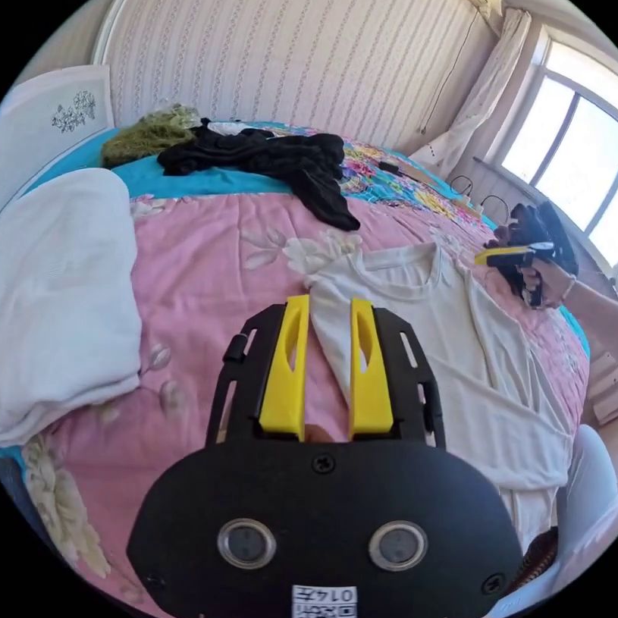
Prompt: Distance, the surface at (x=280, y=378) to the surface at (x=258, y=277)? Measure in m. Reply in plain English.
Response: About 0.222 metres.

Prompt: The surface at (x=355, y=122) nearer to the lens than the surface at (x=172, y=299)?
Response: No

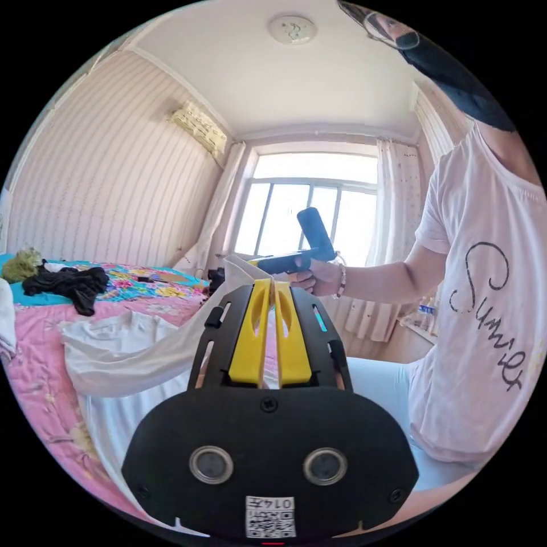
Prompt: Distance, the surface at (x=216, y=227) to the surface at (x=403, y=311)? Measure in m. Reply in plain English.
Response: About 2.688 metres.

Prompt: The surface at (x=347, y=208) nearer to the lens than the surface at (x=216, y=227)?
Response: Yes

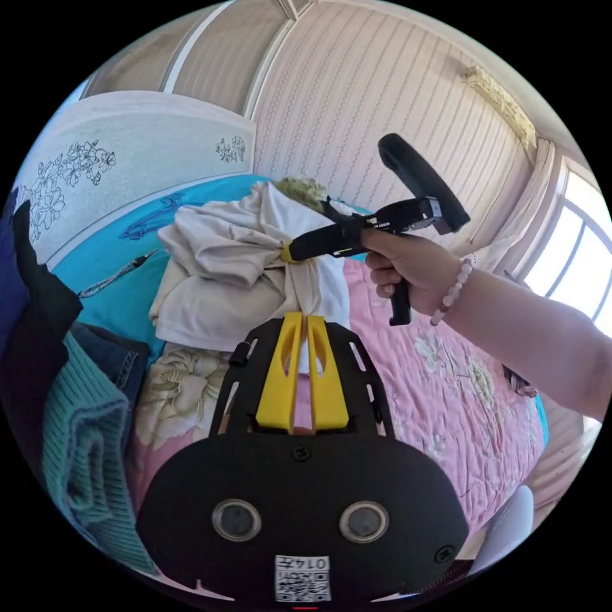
Prompt: Distance, the surface at (x=389, y=356) to the surface at (x=220, y=179)? Measure in m. Reply in plain English.
Response: About 1.302 metres.

Prompt: The surface at (x=348, y=450) nearer to the lens than the surface at (x=164, y=352)?
Response: Yes

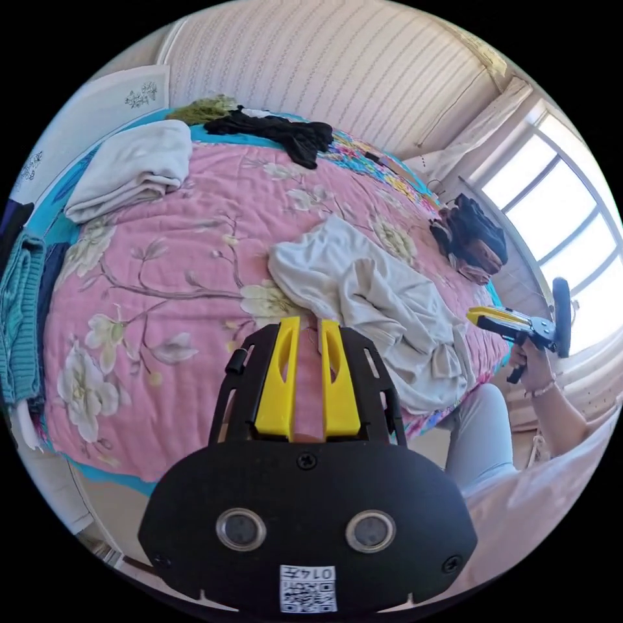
Prompt: Distance, the surface at (x=240, y=465) to the surface at (x=180, y=376)? Measure in m. Reply in plain English.
Response: About 0.188 metres.

Prompt: The surface at (x=200, y=250) nearer to the lens than the surface at (x=240, y=465)?
Response: No

